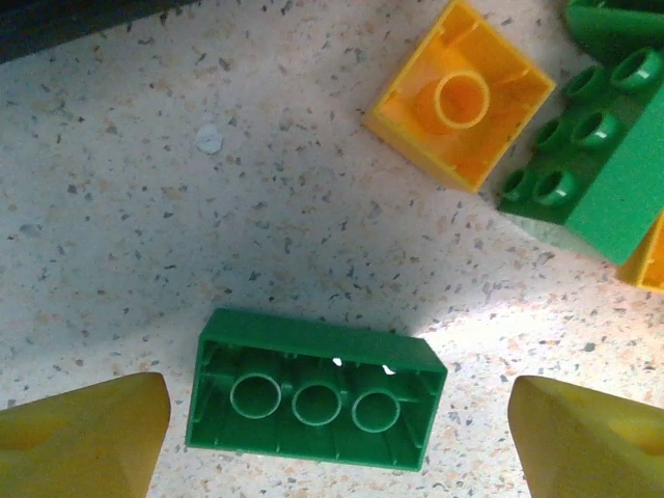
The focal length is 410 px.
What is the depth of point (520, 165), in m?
0.12
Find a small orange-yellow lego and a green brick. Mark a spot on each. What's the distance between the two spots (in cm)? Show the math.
Small orange-yellow lego: at (464, 95), depth: about 9.8 cm
Green brick: at (286, 386), depth: about 11.2 cm
Gap in the image plane: about 8.8 cm
Depth gap = 11.2 - 9.8 = 1.4 cm
Distance = sqrt(gap in the image plane^2 + depth gap^2) = sqrt(8.8^2 + 1.4^2) = 8.9 cm
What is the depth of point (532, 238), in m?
0.12
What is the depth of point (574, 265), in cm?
12.8
